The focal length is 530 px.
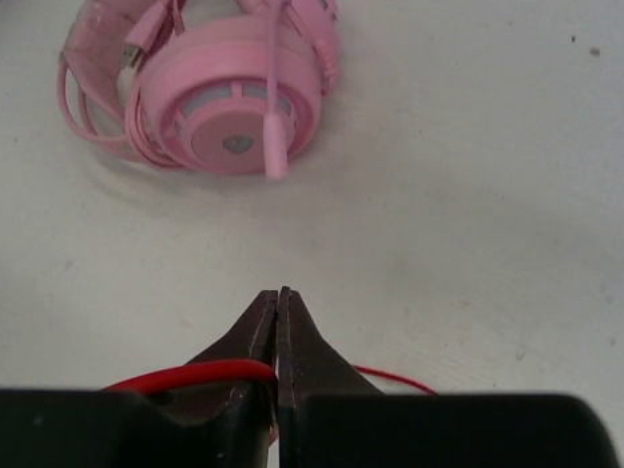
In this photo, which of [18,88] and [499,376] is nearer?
[499,376]

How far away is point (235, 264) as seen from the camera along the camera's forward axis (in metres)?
0.34

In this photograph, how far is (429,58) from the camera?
1.175 feet

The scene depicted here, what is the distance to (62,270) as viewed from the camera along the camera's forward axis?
0.37 metres

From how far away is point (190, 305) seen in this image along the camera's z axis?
0.34 meters

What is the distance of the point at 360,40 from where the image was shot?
37.4cm

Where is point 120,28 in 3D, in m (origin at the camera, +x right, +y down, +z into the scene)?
(-0.146, -0.156, 0.397)

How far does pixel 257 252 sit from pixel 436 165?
12.6cm

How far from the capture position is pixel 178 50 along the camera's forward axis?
273 millimetres

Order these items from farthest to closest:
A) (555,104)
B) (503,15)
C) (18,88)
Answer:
(18,88) > (503,15) > (555,104)

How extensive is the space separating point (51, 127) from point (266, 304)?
35.5cm

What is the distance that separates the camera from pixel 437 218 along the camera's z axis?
32.1cm

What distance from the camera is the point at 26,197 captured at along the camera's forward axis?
393mm

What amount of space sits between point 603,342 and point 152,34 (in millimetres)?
304

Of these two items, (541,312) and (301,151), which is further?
(301,151)

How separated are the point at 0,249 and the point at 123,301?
4.59 inches

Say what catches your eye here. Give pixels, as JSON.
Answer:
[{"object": "cable", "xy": [187, 379]}]

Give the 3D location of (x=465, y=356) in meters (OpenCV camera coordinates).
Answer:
(0.086, 0.068, 0.292)
